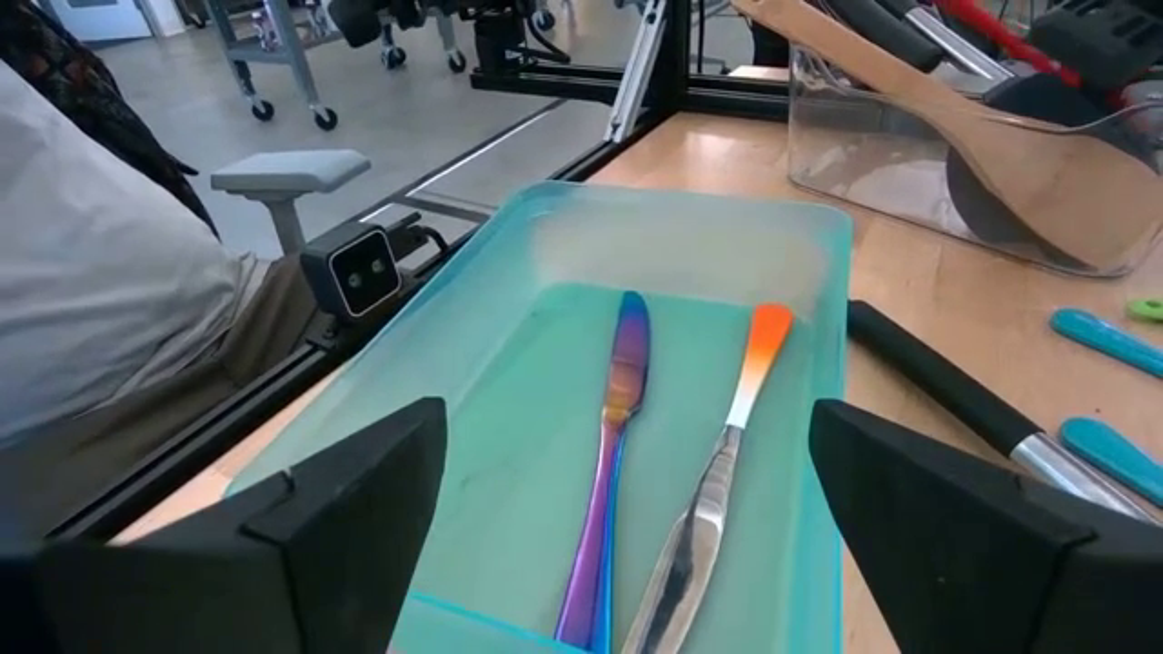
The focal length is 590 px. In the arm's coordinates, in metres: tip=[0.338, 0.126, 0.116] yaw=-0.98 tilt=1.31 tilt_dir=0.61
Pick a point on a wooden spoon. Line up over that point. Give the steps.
Wooden spoon: at (889, 82)
Going straight down, the gripper lands: below the picture
Error right in the picture ≈ 0.187 m
Error up in the picture ≈ 0.315 m
Picture right, in the arm's axes = (cos(yaw), sin(yaw)) = (cos(-0.98), sin(-0.98)) = (0.557, -0.830)
Picture up, in the arm's axes = (-sin(yaw), cos(yaw)) = (0.830, 0.557)
Move = error right × picture right + error up × picture up = 0.187 × (0.557, -0.830) + 0.315 × (0.830, 0.557) = (0.366, 0.020) m
Goal = tip + move = (0.338, 0.126) + (0.366, 0.020) = (0.704, 0.146) m
Length of the move = √(0.366² + 0.020²) = 0.367 m
Already lined up (within 0.02 m)? 0.367 ≥ 0.02, so no
